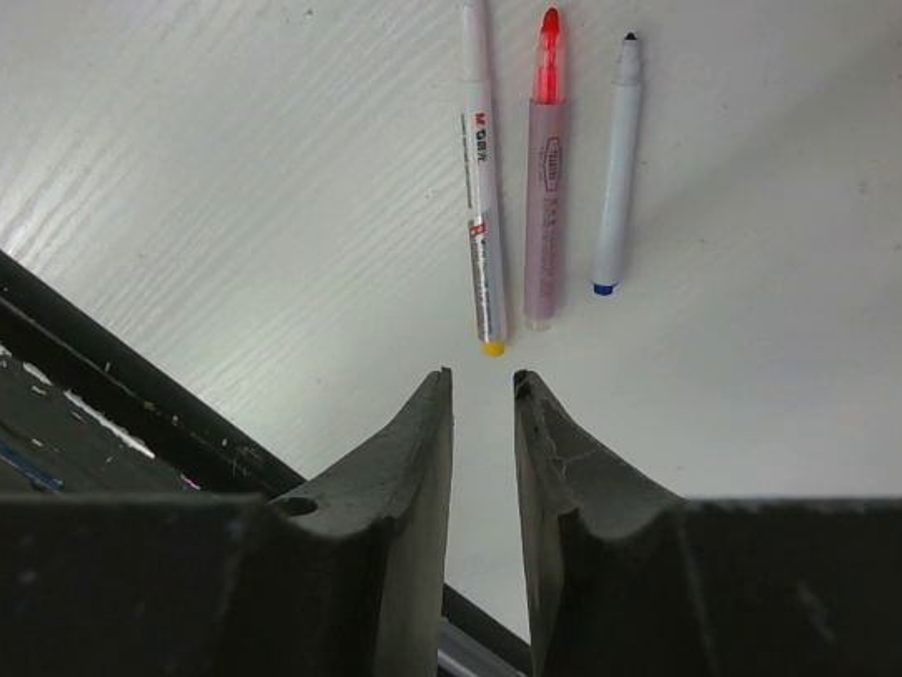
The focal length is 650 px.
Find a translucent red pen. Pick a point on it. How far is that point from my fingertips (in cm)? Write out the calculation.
Where the fingertips would meet: at (482, 381), depth ≈ 14.9 cm
Translucent red pen: at (548, 90), depth ≈ 19.0 cm
Forward = object depth - fingertip depth = 19.0 - 14.9 = 4.1 cm
Right of the fingertips ≈ 1.9 cm
Down from the fingertips ≈ -8.1 cm
Straight-line distance = √(forward² + right² + down²) = √(4.1² + 1.9² + (-8.1)²) = 9.3 cm
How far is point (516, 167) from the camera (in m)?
0.21
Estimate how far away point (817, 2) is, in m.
0.18
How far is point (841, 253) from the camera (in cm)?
21.3
